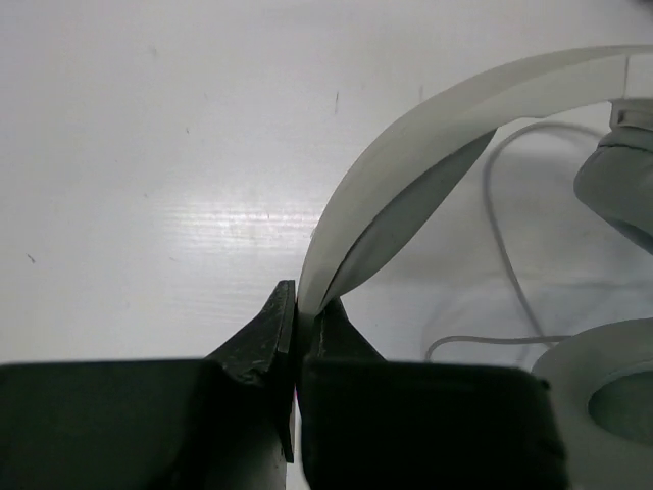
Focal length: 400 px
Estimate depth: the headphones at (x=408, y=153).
9.9 centimeters.
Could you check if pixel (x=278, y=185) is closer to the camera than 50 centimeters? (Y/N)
Y.
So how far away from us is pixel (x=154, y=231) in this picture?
32.2 centimeters.
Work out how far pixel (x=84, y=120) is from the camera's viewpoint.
32.0 centimeters.
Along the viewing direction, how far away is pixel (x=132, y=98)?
31.5 centimeters.
